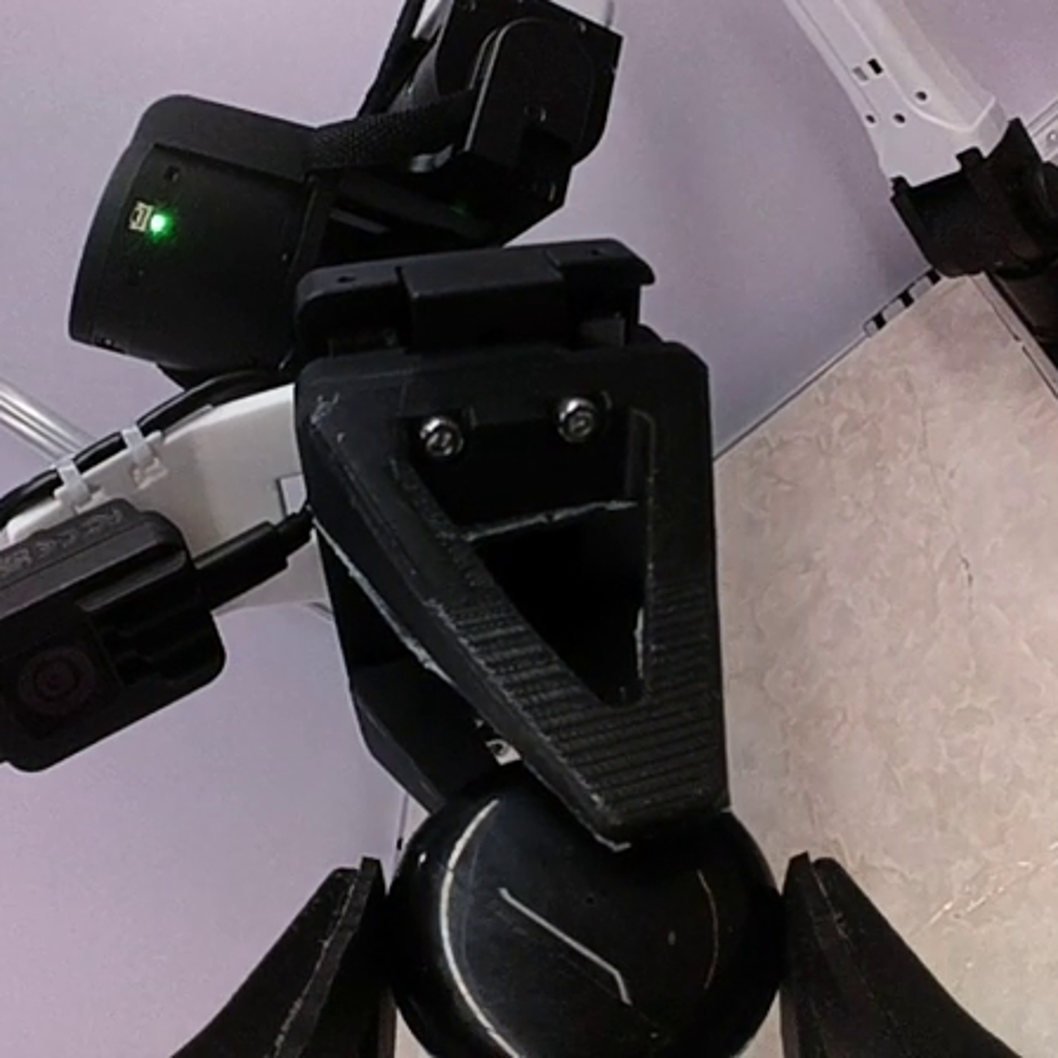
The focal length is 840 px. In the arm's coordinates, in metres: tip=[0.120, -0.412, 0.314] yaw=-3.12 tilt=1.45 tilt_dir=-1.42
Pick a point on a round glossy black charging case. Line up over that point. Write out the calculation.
Round glossy black charging case: at (575, 945)
Going straight down, the gripper lands at: (582, 905)
Offset right in the picture ≈ 0.006 m
Offset up in the picture ≈ -0.008 m
Picture right, in the arm's axes = (cos(yaw), sin(yaw)) = (cos(-3.12), sin(-3.12)) = (-1.000, -0.022)
Picture up, in the arm's axes = (-sin(yaw), cos(yaw)) = (0.022, -1.000)
Move = offset right × picture right + offset up × picture up = 0.006 × (-1.000, -0.022) + (-0.008) × (0.022, -1.000) = (-0.006, 0.008) m
New position = tip + move = (0.120, -0.412) + (-0.006, 0.008) = (0.114, -0.404) m
Length of the move = √((-0.006)² + 0.008²) = 0.010 m
Lined up to begin with (within 0.02 m)? 0.010 < 0.02, so yes
